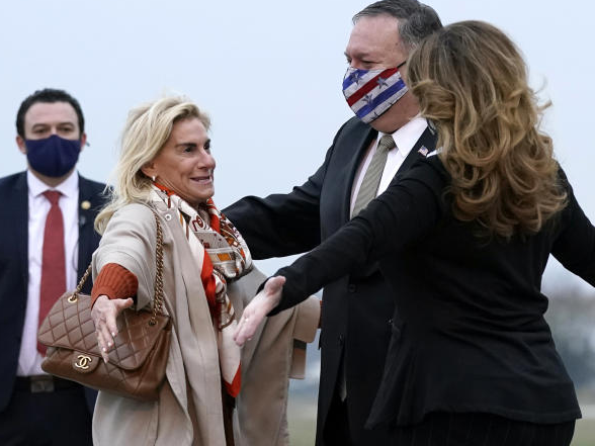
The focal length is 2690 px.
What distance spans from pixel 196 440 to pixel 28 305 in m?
2.42

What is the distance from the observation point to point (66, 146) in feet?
33.6

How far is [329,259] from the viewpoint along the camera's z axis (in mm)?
6012

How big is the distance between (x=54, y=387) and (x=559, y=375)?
11.8ft

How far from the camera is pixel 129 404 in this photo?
7646 millimetres

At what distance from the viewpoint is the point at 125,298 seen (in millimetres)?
7119

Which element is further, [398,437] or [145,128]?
[145,128]

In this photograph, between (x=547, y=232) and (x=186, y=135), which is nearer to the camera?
(x=547, y=232)

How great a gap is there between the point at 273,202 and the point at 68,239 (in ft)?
6.11

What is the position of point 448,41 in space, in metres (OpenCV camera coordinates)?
(0.36, -0.43, 6.45)

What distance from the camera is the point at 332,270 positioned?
602 centimetres

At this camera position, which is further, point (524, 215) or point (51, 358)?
point (51, 358)

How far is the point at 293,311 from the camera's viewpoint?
808cm

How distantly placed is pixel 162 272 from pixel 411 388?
125 centimetres

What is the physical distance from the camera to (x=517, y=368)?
21.1 ft

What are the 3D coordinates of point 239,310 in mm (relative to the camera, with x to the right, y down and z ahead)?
(-170, 258, 7885)

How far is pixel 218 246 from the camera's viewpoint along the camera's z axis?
7.82 meters

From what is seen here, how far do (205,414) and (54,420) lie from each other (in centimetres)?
230

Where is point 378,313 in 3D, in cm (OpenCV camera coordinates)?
(22, 25, 739)

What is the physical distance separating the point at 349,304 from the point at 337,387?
0.24 metres

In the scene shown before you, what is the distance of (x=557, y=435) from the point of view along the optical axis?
648cm
